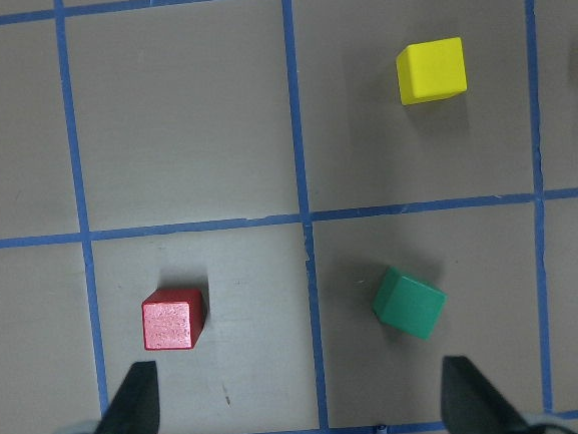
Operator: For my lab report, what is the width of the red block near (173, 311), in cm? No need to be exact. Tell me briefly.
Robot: The red block near (173, 311) is roughly 7 cm across.
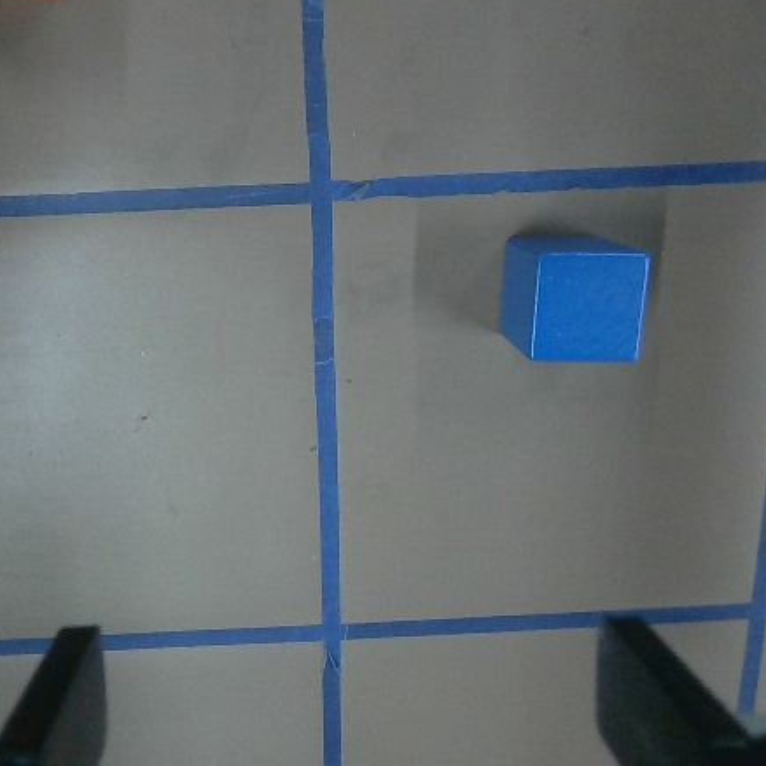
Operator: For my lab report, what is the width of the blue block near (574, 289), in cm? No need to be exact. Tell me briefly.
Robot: The blue block near (574, 289) is roughly 6 cm across.
